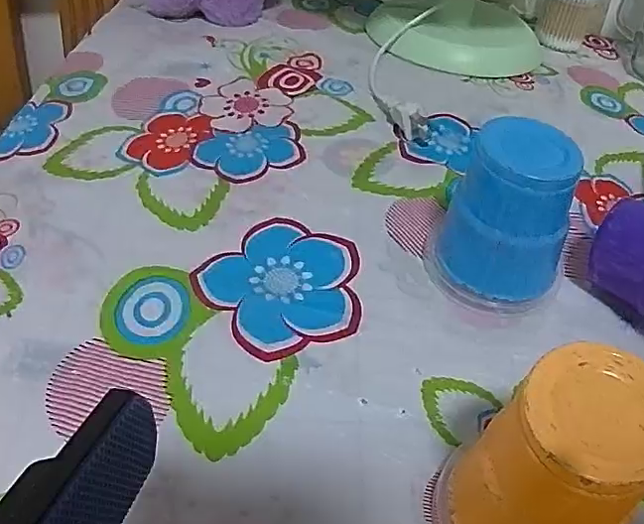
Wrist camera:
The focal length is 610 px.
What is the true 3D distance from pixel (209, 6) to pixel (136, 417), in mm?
512
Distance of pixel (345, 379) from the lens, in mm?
269
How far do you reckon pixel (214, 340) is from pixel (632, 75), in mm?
515
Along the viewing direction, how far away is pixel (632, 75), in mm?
555
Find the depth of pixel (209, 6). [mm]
538
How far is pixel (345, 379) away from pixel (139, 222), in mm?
150
